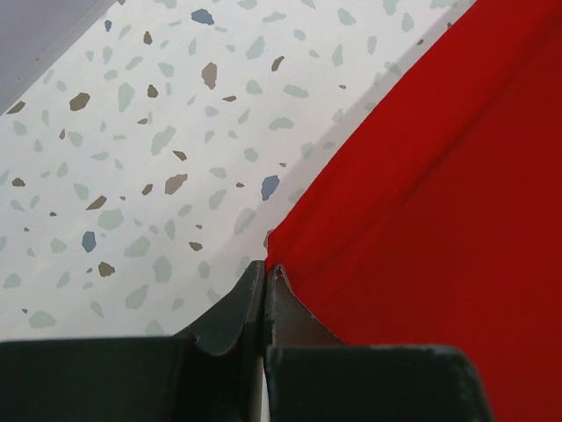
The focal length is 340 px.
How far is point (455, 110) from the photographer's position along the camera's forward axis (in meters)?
0.213

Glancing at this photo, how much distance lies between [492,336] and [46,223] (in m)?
0.326

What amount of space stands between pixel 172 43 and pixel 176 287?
0.195 metres

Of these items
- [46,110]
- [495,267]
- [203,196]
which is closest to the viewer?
[495,267]

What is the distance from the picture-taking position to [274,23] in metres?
0.267

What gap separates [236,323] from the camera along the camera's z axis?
84 millimetres

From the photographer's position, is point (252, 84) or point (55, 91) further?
point (55, 91)

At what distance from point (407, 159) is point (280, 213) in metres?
0.091

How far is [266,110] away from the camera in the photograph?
256 mm

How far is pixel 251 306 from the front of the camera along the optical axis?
95mm

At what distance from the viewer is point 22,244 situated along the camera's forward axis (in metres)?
0.267

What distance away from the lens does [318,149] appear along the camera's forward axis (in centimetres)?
24.6

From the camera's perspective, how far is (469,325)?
0.679 feet

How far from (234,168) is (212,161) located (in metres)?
0.018

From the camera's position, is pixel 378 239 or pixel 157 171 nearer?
pixel 378 239

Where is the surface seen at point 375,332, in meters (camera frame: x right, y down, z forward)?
(0.055, 0.074, 0.212)

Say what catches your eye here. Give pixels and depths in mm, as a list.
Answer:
- cloth (439, 202): 214 mm

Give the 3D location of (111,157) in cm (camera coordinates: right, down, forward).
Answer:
(-13.8, -4.4, 26.8)
